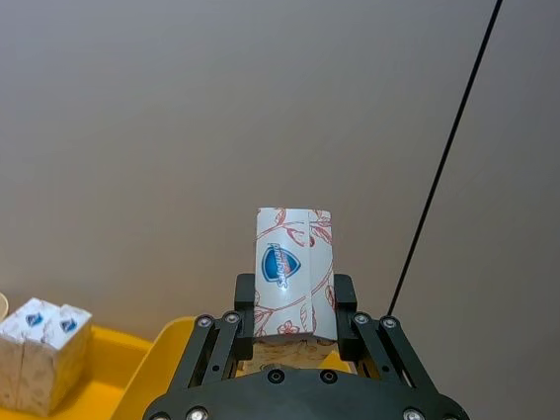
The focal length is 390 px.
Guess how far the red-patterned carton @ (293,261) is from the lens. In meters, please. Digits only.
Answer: 0.159
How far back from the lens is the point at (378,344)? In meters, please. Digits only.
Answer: 0.141
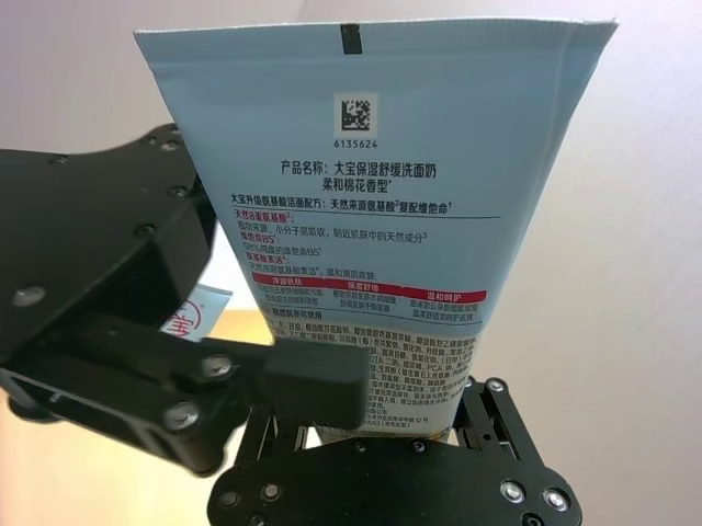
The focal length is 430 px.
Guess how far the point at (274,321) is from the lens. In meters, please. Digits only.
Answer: 0.110
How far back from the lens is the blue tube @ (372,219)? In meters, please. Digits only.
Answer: 0.085
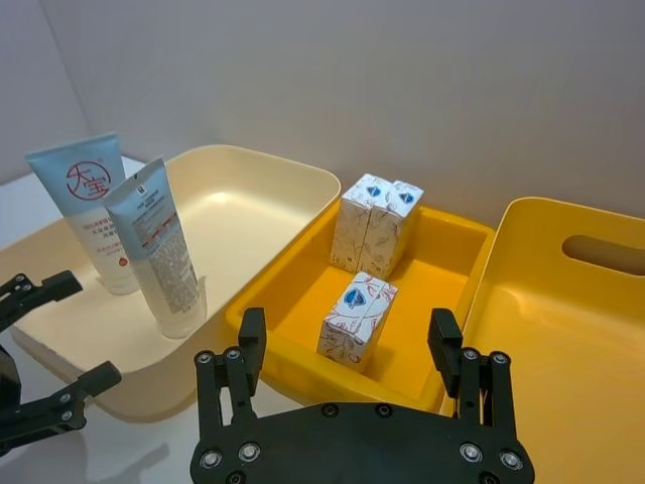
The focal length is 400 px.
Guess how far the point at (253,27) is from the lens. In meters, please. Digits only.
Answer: 0.457
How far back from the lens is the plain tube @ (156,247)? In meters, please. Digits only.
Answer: 0.336
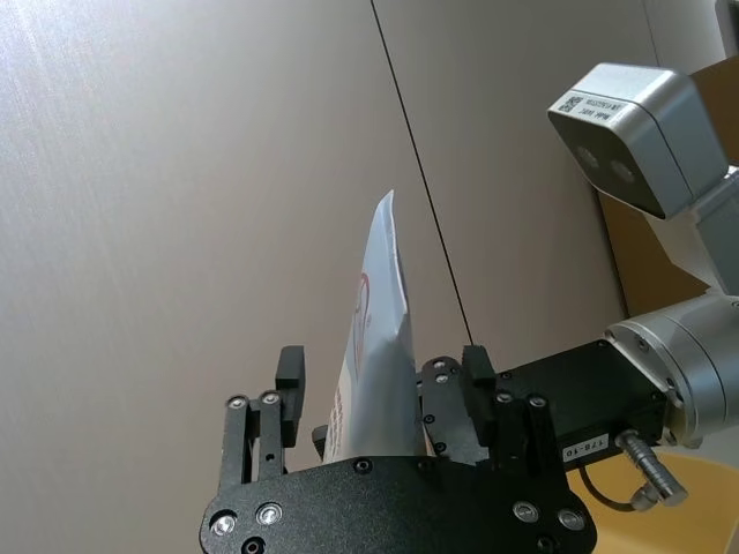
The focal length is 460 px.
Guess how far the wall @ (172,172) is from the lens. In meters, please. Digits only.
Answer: 0.421
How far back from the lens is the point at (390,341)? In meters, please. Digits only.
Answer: 0.140
